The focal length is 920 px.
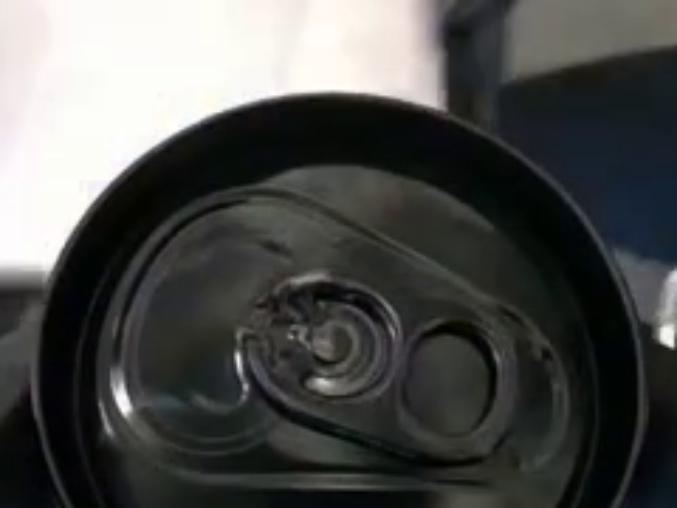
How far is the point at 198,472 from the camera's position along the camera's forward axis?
81mm

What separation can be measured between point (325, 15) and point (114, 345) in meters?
0.35

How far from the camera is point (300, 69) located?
40.2cm

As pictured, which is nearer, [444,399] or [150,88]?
[444,399]

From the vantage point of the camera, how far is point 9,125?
375 mm

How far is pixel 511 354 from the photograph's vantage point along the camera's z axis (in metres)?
0.09

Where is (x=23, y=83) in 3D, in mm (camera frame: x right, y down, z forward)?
(-136, -74, 381)

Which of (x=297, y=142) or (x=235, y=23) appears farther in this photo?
(x=235, y=23)

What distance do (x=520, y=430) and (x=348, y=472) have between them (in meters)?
0.02

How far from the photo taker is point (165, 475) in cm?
8.0

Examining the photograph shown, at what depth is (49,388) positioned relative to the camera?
0.08m

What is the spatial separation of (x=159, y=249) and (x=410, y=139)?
28mm

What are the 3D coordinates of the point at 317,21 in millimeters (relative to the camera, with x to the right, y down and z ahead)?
(-10, -106, 410)

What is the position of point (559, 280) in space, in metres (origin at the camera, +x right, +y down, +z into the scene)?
(0.021, 0.002, 0.092)

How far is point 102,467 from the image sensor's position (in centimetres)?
8.0

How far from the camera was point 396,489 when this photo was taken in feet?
0.27

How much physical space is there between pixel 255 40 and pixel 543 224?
329 millimetres

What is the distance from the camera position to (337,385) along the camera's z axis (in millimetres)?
83
